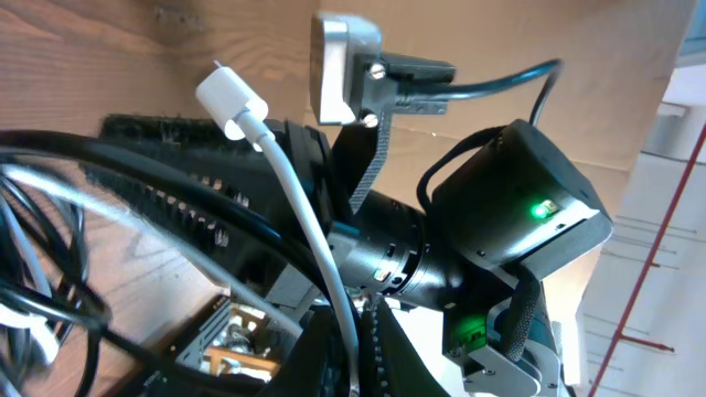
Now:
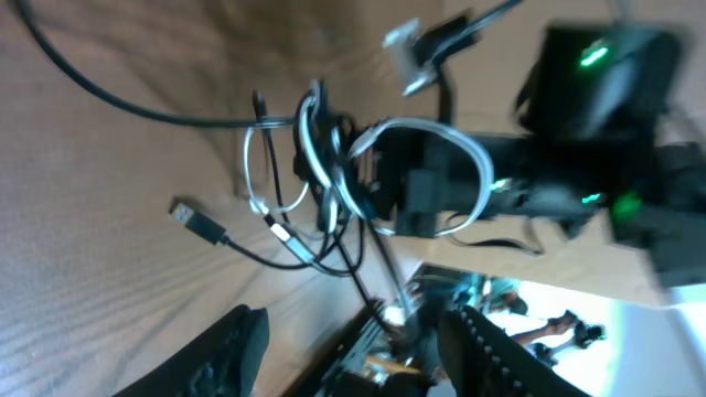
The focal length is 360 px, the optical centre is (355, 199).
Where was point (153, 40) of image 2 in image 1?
out of view
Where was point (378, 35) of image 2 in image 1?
[242, 26]
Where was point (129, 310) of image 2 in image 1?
out of view
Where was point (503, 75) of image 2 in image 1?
hidden
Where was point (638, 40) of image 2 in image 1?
moved
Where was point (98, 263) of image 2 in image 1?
out of view
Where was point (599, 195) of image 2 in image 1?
moved
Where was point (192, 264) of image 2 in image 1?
out of view
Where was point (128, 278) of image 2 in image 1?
out of view
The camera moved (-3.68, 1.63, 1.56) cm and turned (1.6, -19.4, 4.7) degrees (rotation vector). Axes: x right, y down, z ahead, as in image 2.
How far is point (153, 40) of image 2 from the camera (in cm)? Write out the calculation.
In image 1: out of view, so can't triangulate
Depth by eye ≈ 23.8 cm
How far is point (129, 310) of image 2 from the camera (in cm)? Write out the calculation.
In image 1: out of view, so can't triangulate
Depth by eye ≈ 24.8 cm
